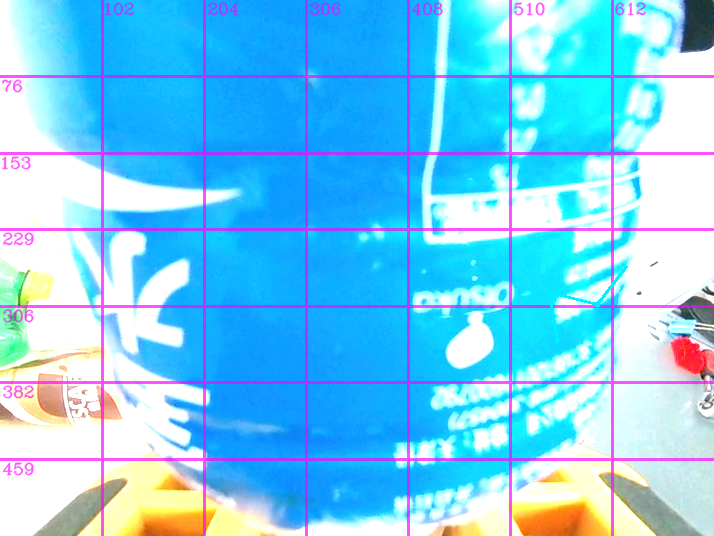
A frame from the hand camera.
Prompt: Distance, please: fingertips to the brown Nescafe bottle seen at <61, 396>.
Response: The distance separating the brown Nescafe bottle seen at <61, 396> from the fingertips is 286 millimeters.

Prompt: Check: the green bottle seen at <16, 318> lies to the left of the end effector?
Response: yes

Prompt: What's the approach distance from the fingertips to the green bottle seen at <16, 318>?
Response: Looking down the gripper's axis, the fingertips are behind the green bottle seen at <16, 318> by 202 millimeters.

